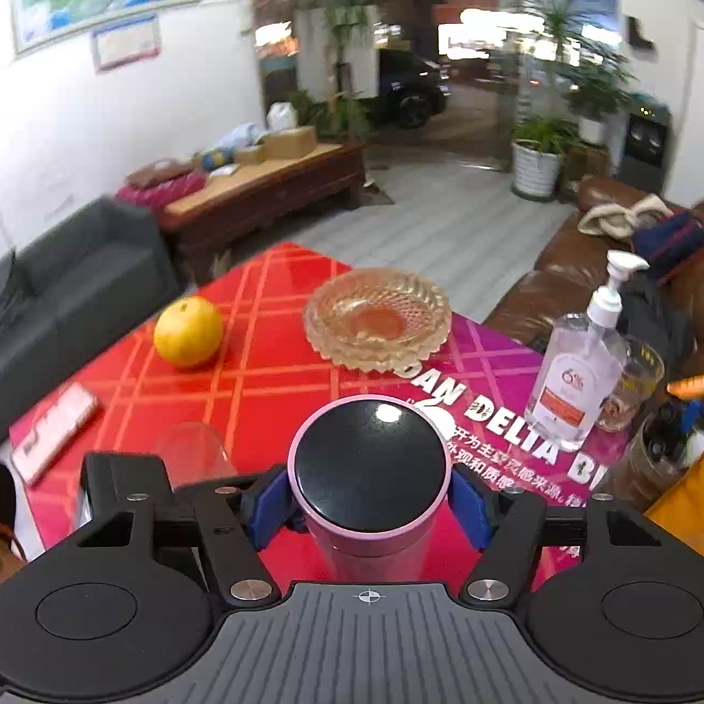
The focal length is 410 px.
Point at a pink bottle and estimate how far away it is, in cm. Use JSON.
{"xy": [368, 460], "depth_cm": 13.4}
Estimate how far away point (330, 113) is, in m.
2.294
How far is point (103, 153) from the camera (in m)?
1.636
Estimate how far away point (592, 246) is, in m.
1.458
